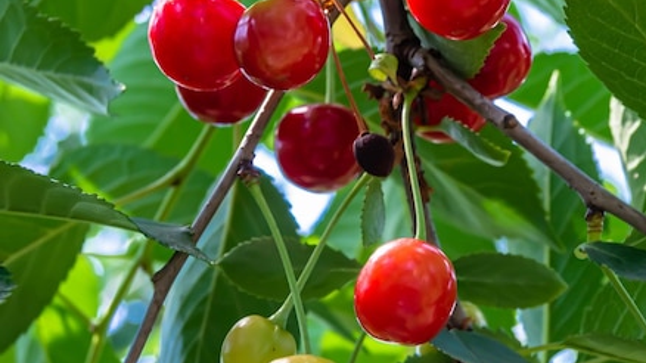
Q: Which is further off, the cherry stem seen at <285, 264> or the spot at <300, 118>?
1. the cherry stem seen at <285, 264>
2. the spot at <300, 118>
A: 2. the spot at <300, 118>
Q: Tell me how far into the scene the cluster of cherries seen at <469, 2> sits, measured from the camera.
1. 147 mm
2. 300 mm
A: 2. 300 mm
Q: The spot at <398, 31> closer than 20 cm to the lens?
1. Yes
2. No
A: 2. No
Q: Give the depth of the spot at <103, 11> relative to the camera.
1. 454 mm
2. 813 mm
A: 1. 454 mm
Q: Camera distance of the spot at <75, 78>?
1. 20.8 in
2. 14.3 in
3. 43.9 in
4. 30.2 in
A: 2. 14.3 in
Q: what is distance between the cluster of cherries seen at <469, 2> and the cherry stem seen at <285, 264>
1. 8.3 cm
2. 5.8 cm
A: 2. 5.8 cm
